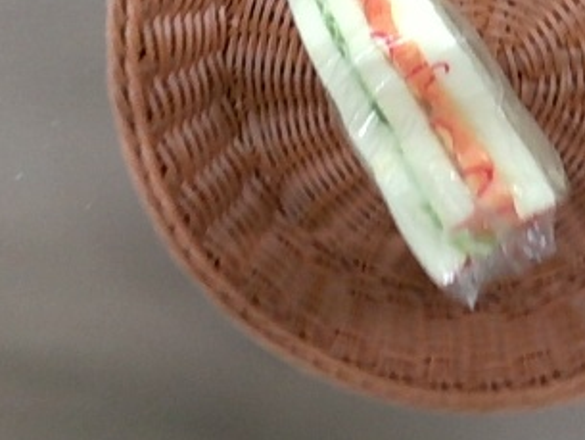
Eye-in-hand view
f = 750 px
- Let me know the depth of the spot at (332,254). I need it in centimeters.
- Estimated at 36.9 cm.
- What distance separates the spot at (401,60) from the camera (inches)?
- It's about 9.9 in away.
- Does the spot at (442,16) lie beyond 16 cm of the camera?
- yes
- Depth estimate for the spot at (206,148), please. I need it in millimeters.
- Depth: 340 mm.
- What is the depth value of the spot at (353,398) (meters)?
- 0.411 m.
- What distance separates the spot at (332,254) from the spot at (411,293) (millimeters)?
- About 43 mm apart.
